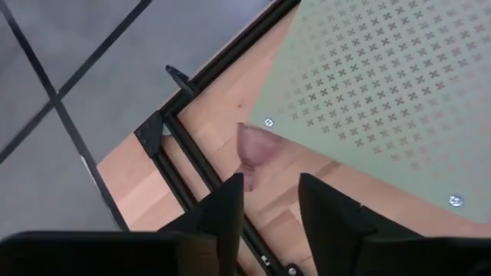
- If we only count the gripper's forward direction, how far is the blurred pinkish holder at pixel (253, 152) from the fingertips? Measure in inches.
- 11 inches
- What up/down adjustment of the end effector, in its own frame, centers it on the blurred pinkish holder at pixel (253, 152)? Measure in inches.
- down: 4 inches
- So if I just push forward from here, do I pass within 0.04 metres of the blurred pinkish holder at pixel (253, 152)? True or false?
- false
